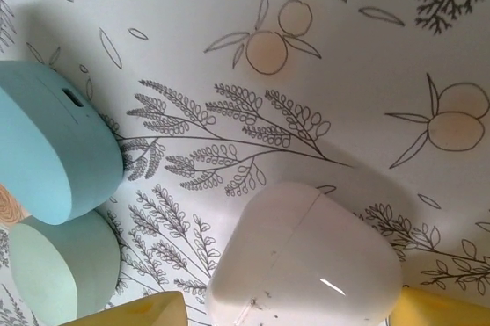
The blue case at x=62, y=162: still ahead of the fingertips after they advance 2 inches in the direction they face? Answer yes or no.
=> No
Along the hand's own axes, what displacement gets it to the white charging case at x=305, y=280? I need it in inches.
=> 0.2 inches right, 0.5 inches up and 0.2 inches back
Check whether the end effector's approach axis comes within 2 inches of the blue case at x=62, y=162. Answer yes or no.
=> No
